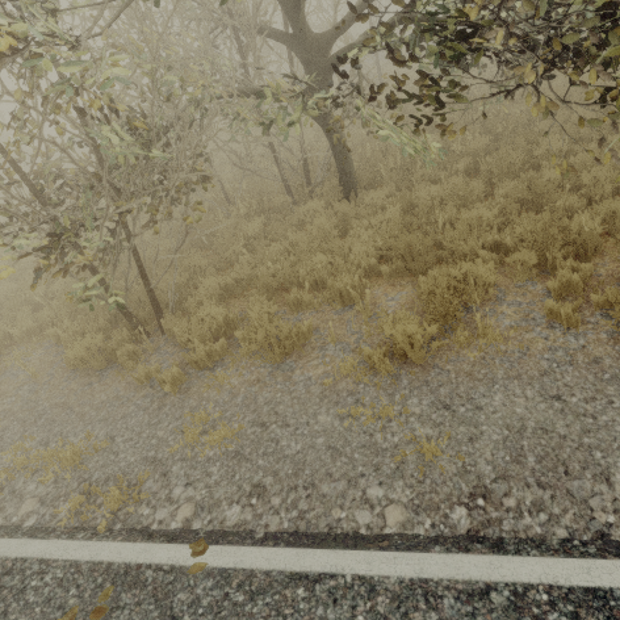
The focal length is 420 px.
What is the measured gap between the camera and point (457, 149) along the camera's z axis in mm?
8865

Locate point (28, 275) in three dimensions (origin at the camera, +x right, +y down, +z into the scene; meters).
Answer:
(-6.81, -0.90, 10.25)

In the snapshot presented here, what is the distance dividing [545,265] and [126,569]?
227 inches

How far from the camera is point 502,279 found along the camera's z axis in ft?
18.7

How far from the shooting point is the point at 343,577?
330cm

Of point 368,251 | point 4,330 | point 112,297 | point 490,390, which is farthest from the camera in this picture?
point 4,330

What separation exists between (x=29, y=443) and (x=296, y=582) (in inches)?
170

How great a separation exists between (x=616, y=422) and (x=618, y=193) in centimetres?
482

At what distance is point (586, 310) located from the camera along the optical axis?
15.6ft

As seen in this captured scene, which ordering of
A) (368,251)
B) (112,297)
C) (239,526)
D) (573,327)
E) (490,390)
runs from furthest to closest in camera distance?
(368,251), (112,297), (573,327), (490,390), (239,526)

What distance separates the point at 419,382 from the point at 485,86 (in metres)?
12.7

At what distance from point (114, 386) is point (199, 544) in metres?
3.16

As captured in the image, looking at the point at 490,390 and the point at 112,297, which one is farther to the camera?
the point at 112,297

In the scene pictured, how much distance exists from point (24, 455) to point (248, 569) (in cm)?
372

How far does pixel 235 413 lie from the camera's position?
16.8ft

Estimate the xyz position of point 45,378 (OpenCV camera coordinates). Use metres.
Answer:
(-4.21, 1.05, 6.92)

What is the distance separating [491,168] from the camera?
25.8 feet

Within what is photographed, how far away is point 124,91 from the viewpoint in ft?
17.1

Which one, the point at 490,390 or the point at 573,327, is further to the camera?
the point at 573,327

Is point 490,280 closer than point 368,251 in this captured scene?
Yes

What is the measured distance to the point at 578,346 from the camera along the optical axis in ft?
14.5

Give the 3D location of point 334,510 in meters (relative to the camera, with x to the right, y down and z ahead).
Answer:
(0.22, 1.71, 3.85)

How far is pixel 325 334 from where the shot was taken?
577 cm
